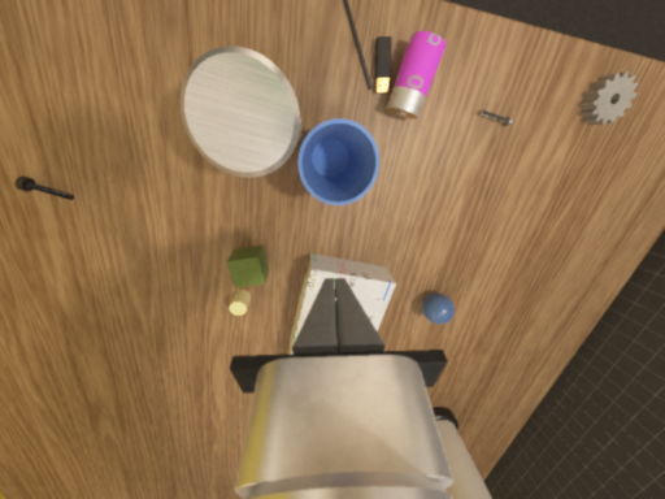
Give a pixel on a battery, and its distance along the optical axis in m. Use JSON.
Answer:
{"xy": [416, 74], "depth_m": 0.221}

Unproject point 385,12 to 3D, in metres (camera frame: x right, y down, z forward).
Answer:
(0.049, -0.219, 0.226)

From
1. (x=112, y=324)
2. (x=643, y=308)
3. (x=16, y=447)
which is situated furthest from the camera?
(x=16, y=447)

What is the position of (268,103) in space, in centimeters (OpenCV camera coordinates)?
(-4.0, -9.1, 15.2)

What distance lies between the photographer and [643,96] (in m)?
0.280

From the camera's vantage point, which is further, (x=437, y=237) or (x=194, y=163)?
(x=437, y=237)

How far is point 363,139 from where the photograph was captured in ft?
0.671

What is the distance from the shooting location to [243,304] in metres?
0.306

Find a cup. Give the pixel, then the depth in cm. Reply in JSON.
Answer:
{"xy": [338, 161], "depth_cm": 27.1}

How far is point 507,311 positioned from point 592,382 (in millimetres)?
226

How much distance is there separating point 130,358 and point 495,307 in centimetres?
55.4

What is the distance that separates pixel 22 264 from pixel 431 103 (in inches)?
19.61

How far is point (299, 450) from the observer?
0.071 m

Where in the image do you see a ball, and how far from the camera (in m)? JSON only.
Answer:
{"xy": [438, 308], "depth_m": 0.328}

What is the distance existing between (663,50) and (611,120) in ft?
5.120

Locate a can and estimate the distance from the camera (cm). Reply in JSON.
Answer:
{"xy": [240, 112], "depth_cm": 15.3}

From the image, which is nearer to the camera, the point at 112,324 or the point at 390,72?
the point at 390,72

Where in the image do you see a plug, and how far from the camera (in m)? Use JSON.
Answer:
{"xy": [382, 64], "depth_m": 0.234}

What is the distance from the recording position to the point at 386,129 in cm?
26.7

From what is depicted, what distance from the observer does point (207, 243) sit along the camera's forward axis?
0.978ft

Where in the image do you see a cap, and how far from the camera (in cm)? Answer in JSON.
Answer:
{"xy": [240, 303], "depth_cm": 30.5}

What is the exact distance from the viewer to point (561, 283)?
381 millimetres

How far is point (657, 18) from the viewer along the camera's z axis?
1019 millimetres
